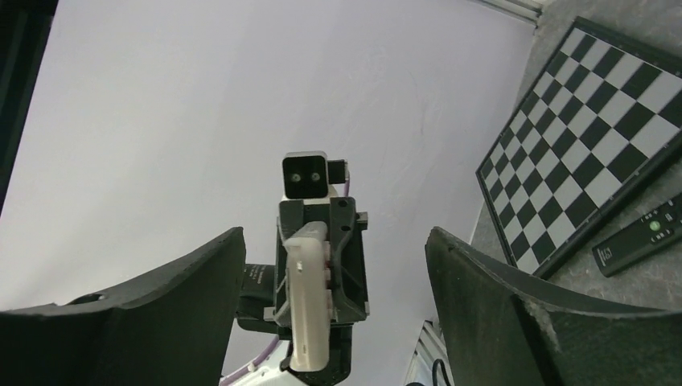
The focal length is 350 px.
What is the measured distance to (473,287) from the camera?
96mm

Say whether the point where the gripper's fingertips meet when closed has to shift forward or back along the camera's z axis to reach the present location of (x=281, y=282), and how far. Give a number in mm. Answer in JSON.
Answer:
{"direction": "forward", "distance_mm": 103}

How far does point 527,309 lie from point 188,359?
0.272ft

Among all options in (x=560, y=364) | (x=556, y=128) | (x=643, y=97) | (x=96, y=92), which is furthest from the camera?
(x=96, y=92)

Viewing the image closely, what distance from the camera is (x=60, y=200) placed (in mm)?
697

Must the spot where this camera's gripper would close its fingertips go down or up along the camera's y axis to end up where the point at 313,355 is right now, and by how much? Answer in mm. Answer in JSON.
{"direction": "down", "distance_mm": 45}

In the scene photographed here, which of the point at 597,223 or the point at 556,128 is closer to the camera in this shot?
the point at 597,223

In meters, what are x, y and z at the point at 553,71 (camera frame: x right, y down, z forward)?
(0.348, -0.199, 0.560)

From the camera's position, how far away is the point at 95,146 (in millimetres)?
695

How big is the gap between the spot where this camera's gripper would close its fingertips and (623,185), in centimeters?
38.5

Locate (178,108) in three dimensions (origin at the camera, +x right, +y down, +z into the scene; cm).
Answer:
(-32.8, -17.4, 70.5)

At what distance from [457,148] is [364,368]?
536 mm

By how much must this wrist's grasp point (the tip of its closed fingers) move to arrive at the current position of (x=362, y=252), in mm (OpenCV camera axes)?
(20, 30, 130)

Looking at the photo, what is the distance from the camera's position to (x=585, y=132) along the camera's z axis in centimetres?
45.0

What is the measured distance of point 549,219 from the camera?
0.468m

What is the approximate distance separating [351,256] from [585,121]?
0.398 meters

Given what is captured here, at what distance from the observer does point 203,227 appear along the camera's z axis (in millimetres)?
728

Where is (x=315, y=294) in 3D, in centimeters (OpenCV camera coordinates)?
(-0.9, 3.9, 13.5)

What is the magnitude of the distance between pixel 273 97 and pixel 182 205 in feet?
0.962

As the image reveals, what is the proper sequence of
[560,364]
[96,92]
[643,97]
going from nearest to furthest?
1. [560,364]
2. [643,97]
3. [96,92]

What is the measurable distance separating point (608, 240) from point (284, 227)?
363mm

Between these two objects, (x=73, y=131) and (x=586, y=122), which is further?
(x=73, y=131)

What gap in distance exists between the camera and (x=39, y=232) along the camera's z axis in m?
0.699

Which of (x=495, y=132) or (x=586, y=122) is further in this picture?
(x=495, y=132)

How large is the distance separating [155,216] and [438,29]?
2.358 ft

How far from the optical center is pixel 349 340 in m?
0.373

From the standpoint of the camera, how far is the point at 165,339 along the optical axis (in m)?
0.079
